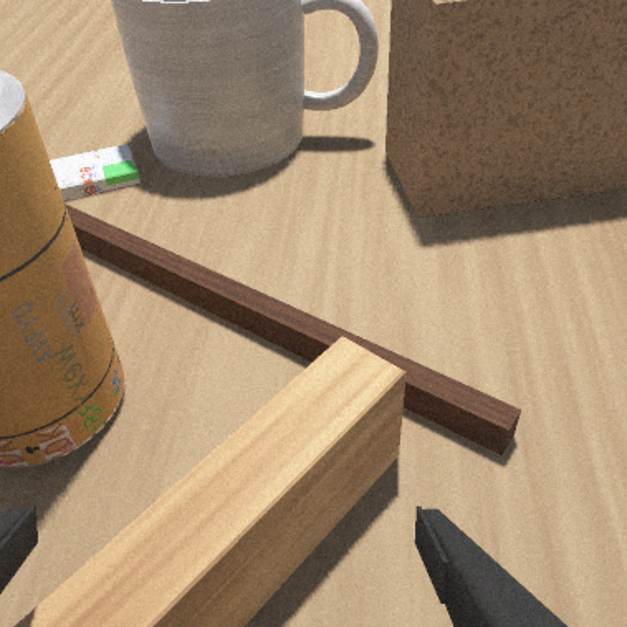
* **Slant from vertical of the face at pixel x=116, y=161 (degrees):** 90°
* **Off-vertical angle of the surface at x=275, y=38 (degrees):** 1°
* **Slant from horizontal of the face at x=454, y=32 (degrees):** 90°
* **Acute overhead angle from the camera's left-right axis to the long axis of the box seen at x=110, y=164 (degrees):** 20°
